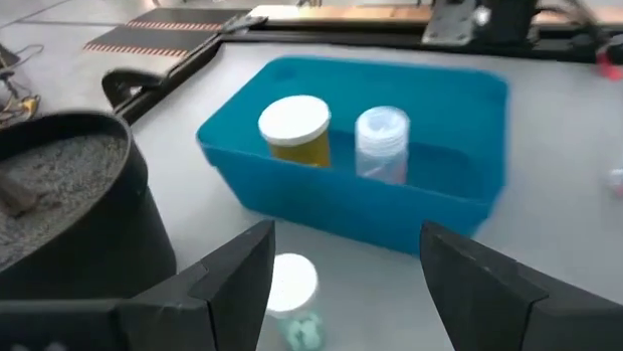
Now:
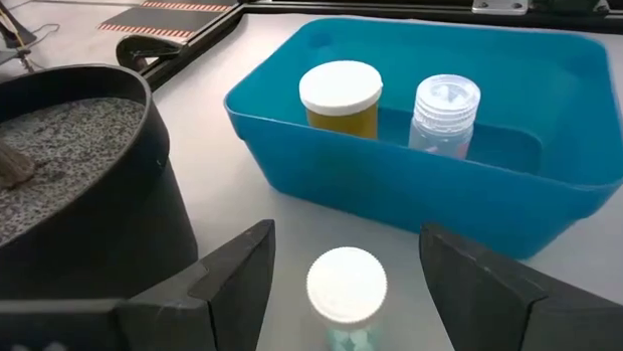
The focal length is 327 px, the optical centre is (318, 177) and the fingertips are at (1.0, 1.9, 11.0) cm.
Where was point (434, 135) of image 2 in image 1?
[373, 159]
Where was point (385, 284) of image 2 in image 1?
[315, 282]
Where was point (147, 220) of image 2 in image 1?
[130, 239]
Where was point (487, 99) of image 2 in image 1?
[424, 123]
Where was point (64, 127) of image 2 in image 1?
[59, 163]
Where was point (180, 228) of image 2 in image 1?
[160, 244]
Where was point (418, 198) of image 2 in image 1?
[357, 212]
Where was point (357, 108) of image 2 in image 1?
[308, 138]
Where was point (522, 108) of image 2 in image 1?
[451, 130]
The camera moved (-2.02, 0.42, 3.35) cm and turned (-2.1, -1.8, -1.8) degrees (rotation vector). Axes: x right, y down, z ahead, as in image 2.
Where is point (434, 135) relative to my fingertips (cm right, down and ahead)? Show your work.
Same point in image 1: (373, 159)
Lens distortion: small
With the camera's turn undone = (373, 159) rotated by (2.1, 1.8, 1.8) degrees = (385, 149)
Parallax in x = 385 − 434 = -49 px
Pixels from centre = 385 − 318 = 67 px
Depth = (focal length × move right − pixels from centre × move ahead) ÷ parallax = (327 × (-2.02) − 67 × 3.35) ÷ (-49) = (-660.54 − 224.45) ÷ (-49) = -884.99 ÷ (-49) = 18.1 cm
Right of the camera = (x − centre x) × depth ÷ focal length = (434 − 318) × 18.1 ÷ 327 = 6.4 cm
Down from the camera = (y − centre y) × depth ÷ focal length = (135 − 177) × 18.1 ÷ 327 = -2.3 cm
Offset = (right, down, depth) − fingertips = (6.4, -2.3, 18.1) − (1.0, 1.9, 11.0) = (5.4, -4.2, 7.1) cm
Between the fingers? no
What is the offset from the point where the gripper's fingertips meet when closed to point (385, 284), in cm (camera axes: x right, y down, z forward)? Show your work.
Same point in image 1: (315, 282)
Lens distortion: small
With the camera's turn undone = (315, 282) rotated by (2.1, 1.8, 1.8) degrees = (322, 269)
Parallax in x = 322 − 385 = -63 px
Pixels from centre = 322 − 318 = 4 px
Depth = (focal length × move right − pixels from centre × move ahead) ÷ parallax = (327 × (-2.02) − 4 × 3.35) ÷ (-63) = (-660.54 − 13.4) ÷ (-63) = -673.94 ÷ (-63) = 10.7 cm
Right of the camera = (x − centre x) × depth ÷ focal length = (385 − 318) × 10.7 ÷ 327 = 2.2 cm
Down from the camera = (y − centre y) × depth ÷ focal length = (284 − 177) × 10.7 ÷ 327 = 3.5 cm
Offset = (right, down, depth) − fingertips = (2.2, 3.5, 10.7) − (1.0, 1.9, 11.0) = (1.2, 1.6, -0.3) cm
Between the fingers? maybe
